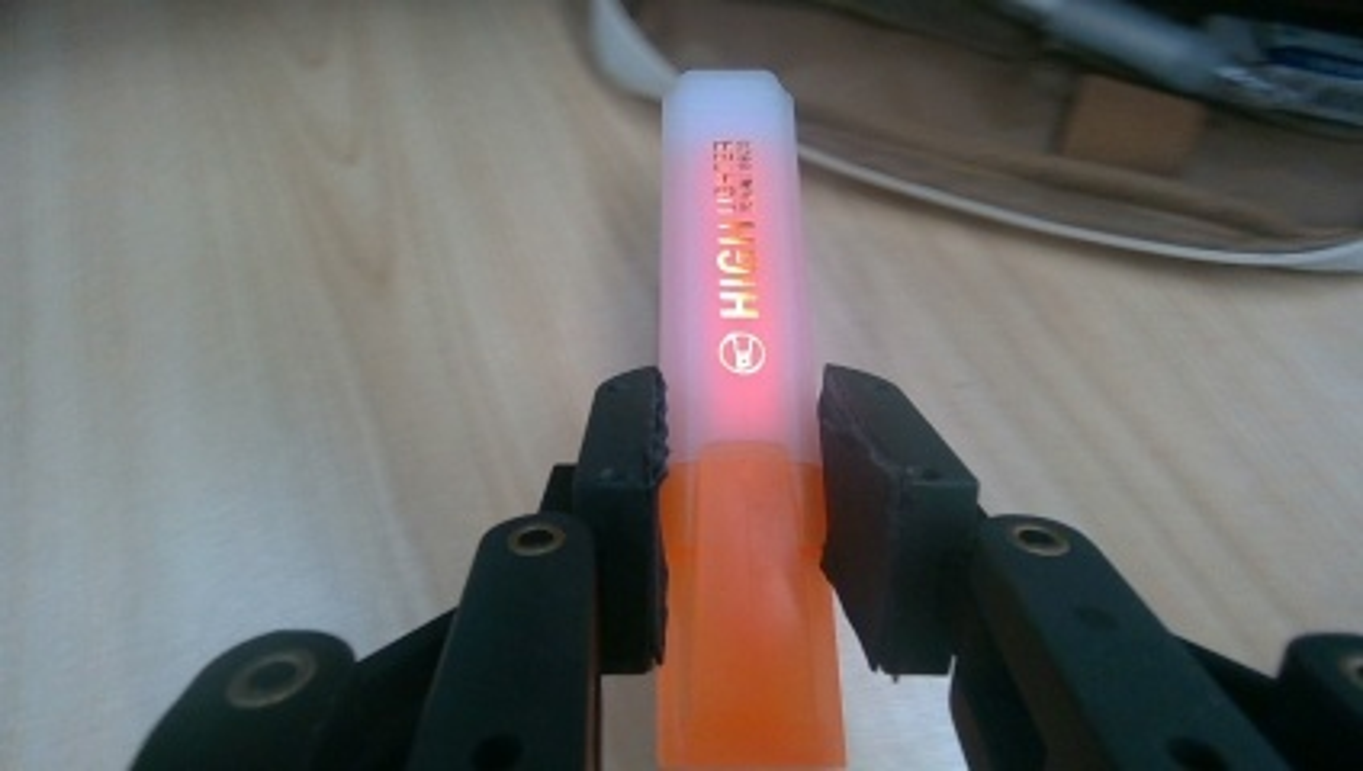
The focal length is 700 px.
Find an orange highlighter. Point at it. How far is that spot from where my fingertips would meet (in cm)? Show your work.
Where the fingertips would meet: pixel (735, 425), depth ~ 11.2 cm
Orange highlighter: pixel (750, 698), depth ~ 7.0 cm
Ahead = object depth - fingertip depth = 7.0 - 11.2 = -4.2 cm
Right of the fingertips ~ -0.2 cm
Down from the fingertips ~ 2.5 cm
Distance = sqrt(ahead**2 + right**2 + down**2) = sqrt((-4.2)**2 + (-0.2)**2 + 2.5**2) = 4.9 cm
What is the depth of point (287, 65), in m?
0.193
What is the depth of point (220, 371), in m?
0.152
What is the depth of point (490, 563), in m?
0.064
